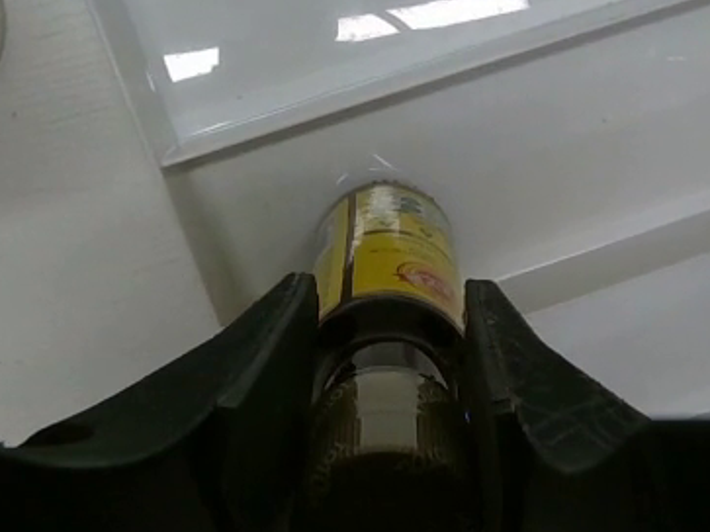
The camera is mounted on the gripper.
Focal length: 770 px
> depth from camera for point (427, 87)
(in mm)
243 mm or so.
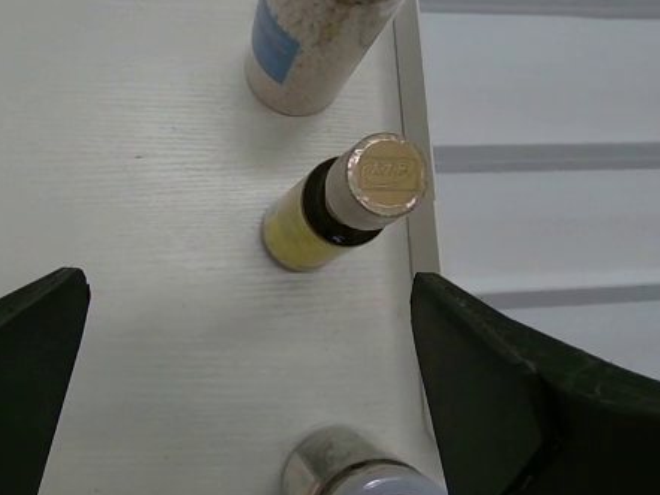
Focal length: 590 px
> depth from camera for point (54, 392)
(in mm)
126 mm or so.
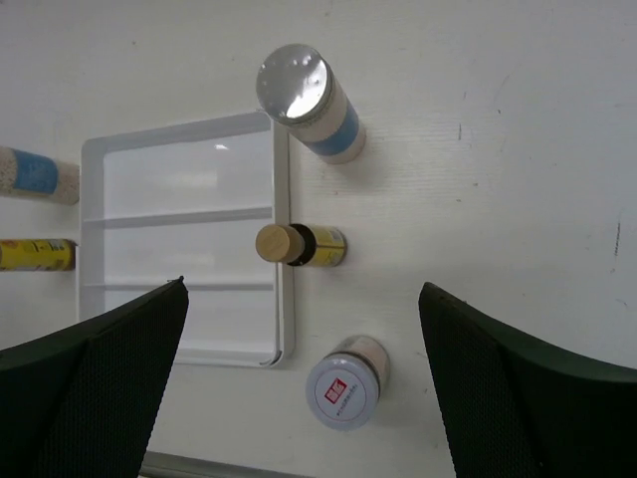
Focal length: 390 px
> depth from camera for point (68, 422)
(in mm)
79 mm or so.
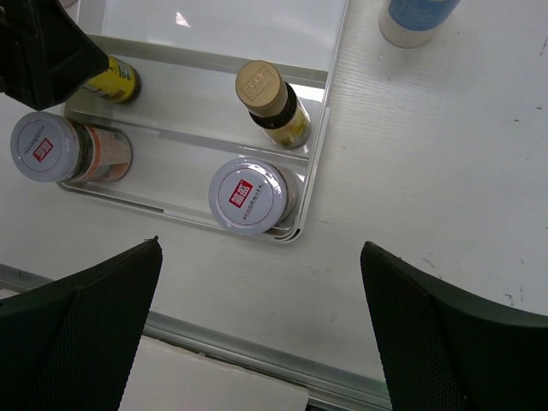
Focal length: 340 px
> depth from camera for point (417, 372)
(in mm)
91 mm or so.
